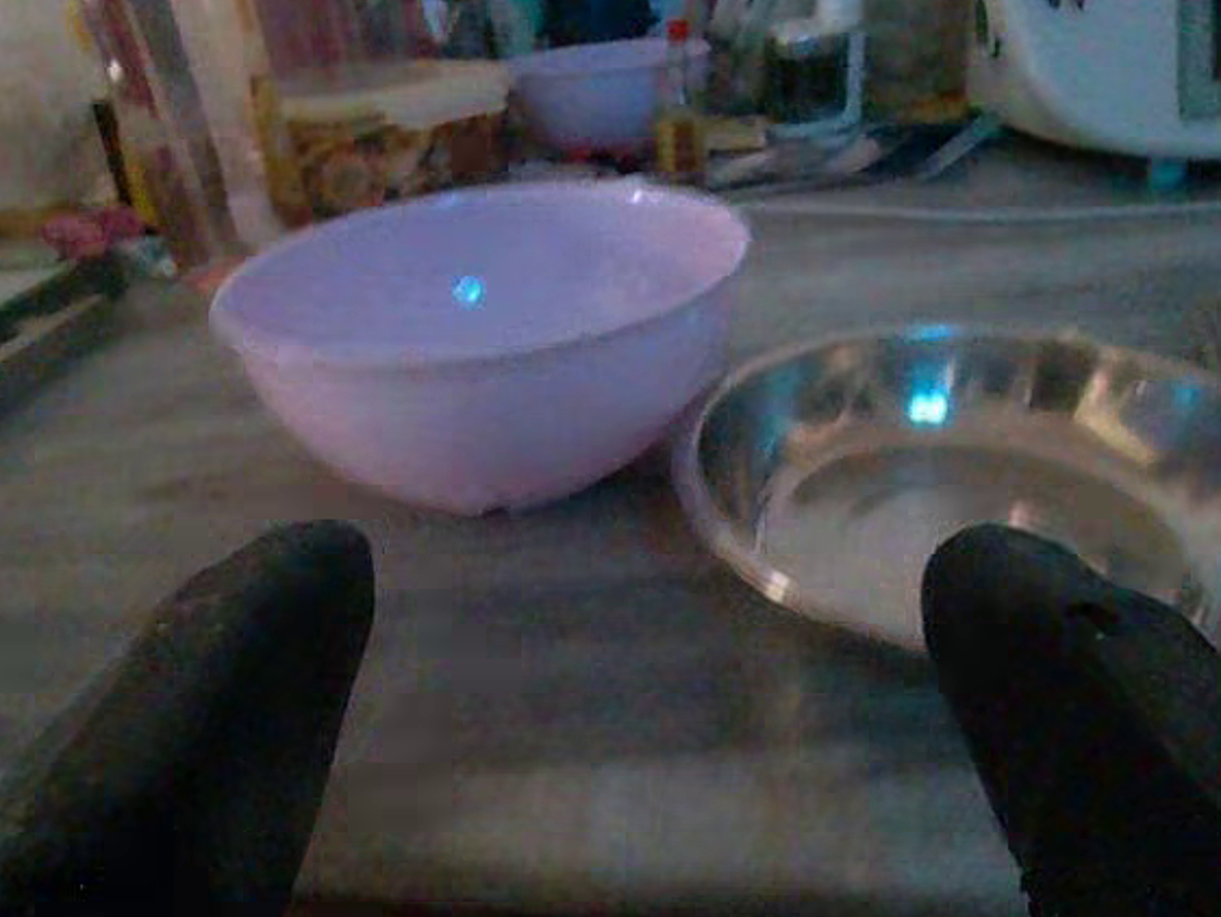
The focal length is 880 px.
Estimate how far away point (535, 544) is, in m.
0.237
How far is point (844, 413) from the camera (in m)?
0.253
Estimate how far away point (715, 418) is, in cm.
23.1
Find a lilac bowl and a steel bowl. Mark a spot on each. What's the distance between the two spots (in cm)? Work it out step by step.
Lilac bowl: pixel (578, 355), depth: about 19.3 cm
Steel bowl: pixel (835, 459), depth: about 24.6 cm
Offset across the image: about 7.3 cm
Depth offset = 24.6 - 19.3 = 5.3 cm
Distance = sqrt(offset across the image^2 + depth offset^2) = sqrt(7.3^2 + 5.3^2) = 9.0 cm
